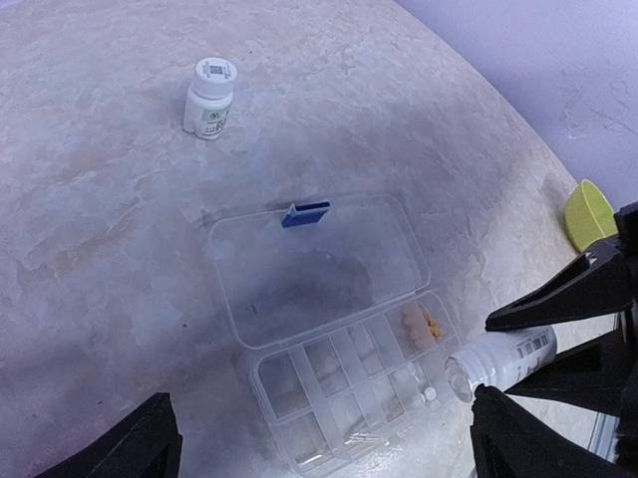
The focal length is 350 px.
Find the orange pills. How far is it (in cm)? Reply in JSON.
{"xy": [430, 322], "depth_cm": 22.0}
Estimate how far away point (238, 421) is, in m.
0.148
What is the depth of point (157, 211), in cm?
18.2
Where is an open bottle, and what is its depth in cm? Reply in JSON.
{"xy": [490, 363], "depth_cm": 14.1}
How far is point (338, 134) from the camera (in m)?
0.273
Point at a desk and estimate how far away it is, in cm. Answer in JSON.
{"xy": [120, 219], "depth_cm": 17.1}
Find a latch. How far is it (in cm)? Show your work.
Location: (305, 211)
Endpoints: (284, 216), (326, 212)
Size in the image = √((326 - 284)² + (216 - 212)²) = 42 px
Actual size ≈ 2.7 cm
Distance from the camera = focal length · actual size / size in the image = 350 · 2.7 / 42 = 22.5 cm
